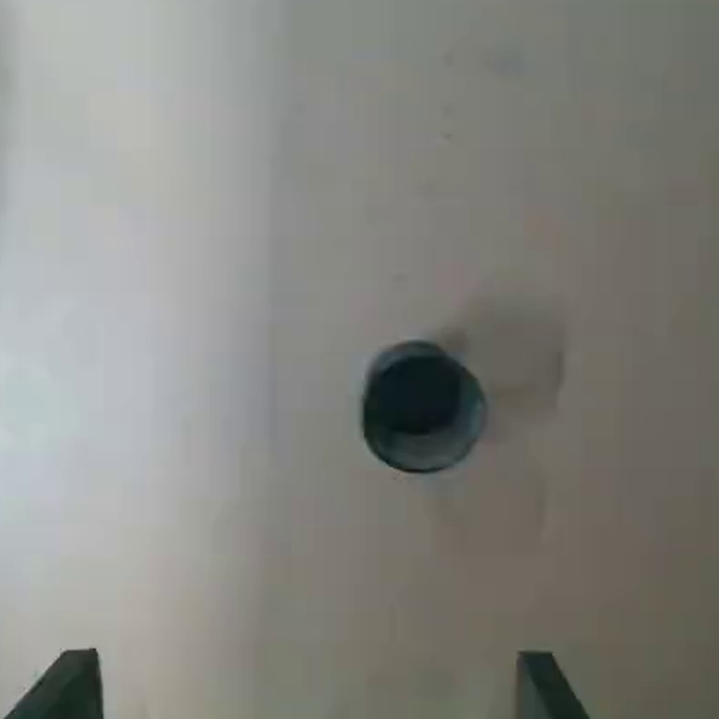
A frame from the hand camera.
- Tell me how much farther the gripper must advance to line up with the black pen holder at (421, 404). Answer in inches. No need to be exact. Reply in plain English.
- The fingertips would draw level with the black pen holder at (421, 404) after a forward move of 17 inches.
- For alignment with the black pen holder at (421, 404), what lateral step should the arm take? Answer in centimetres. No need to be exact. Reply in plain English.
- I need to move sideways to line up with the black pen holder at (421, 404), and the move is 6 centimetres to the right.
